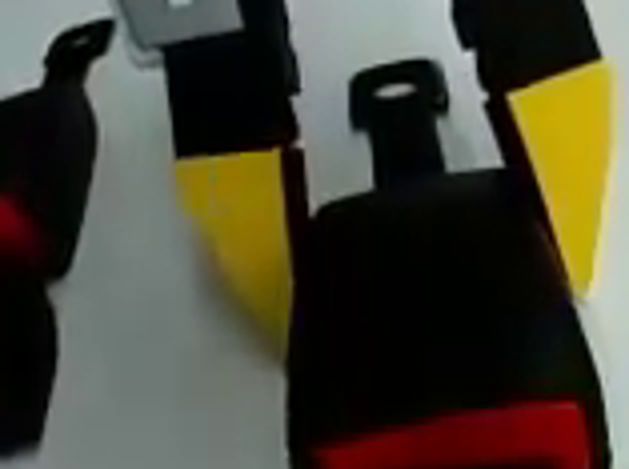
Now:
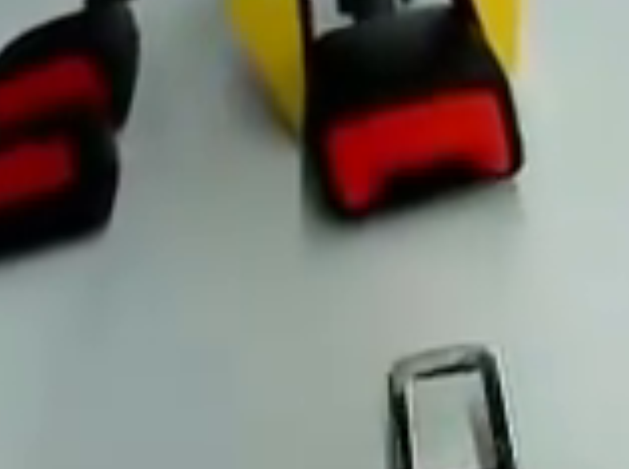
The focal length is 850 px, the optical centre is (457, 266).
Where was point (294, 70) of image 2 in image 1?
[277, 272]
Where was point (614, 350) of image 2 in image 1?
out of view
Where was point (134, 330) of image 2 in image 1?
out of view
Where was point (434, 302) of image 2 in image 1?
out of view
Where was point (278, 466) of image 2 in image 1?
out of view
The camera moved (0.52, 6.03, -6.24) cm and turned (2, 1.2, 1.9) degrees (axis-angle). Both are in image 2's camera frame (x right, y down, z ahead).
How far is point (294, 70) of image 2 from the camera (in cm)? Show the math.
Match in image 1: (277, 272)
Lens distortion: too large to triangulate
Depth by eye ~ 23.3 cm
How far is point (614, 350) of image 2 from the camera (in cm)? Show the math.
Match in image 1: out of view, so can't triangulate
Depth by eye ~ 17.2 cm
